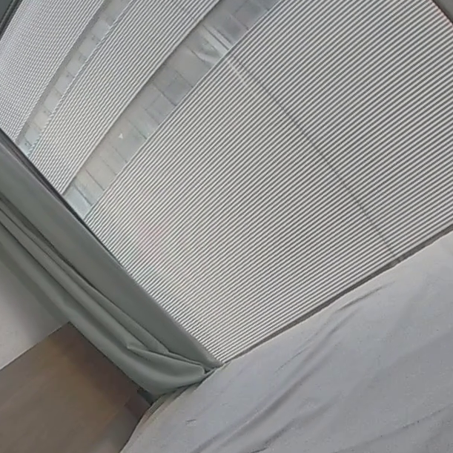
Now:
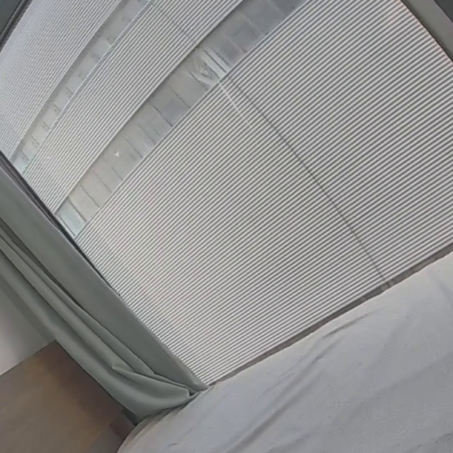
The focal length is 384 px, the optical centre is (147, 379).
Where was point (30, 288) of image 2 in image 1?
[42, 271]
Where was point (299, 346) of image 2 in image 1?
[312, 321]
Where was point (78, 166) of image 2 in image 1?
[83, 148]
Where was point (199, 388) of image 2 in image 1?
[214, 365]
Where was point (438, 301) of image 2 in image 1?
[451, 272]
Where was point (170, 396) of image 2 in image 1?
[185, 373]
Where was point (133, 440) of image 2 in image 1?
[150, 419]
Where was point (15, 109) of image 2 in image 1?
[18, 93]
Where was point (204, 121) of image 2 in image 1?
[211, 98]
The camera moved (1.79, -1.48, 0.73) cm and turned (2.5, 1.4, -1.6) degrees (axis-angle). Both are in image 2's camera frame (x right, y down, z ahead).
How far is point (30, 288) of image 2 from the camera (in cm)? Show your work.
Same point in image 1: (42, 271)
Lens distortion: small
Without the rotation = (42, 271) rotated by (-2.5, -1.4, 1.6) degrees = (36, 285)
Disparity in x = 36 - 30 = 6 px, too small to triangulate
Estimated depth ≈ 137.7 cm
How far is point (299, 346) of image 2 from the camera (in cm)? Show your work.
Same point in image 1: (312, 321)
Lens distortion: too large to triangulate
Estimated depth ≈ 104.6 cm
